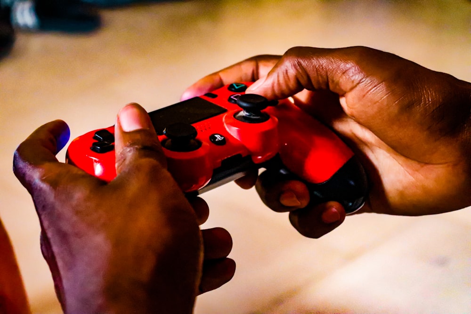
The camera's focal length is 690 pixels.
[INFO] Distance (the red game controller at <238, 146>, the black touchpad at <184, 113>) (mm): 40
[INFO] Distance (the right analog stick at <252, 108>, point <34, 181>) (mm): 124
[INFO] Distance (point <221, 208>, point <247, 137>) (mm): 162
[INFO] range to the black touchpad (mm): 375
[INFO] sensor-to-red game controller at <238, 146> distance (mm): 355
[INFO] more remote of the right analog stick and point <221, 208>: point <221, 208>
[INFO] more distant: point <247, 129> or point <34, 181>: point <247, 129>
[INFO] camera range to point <247, 137> (mm): 357
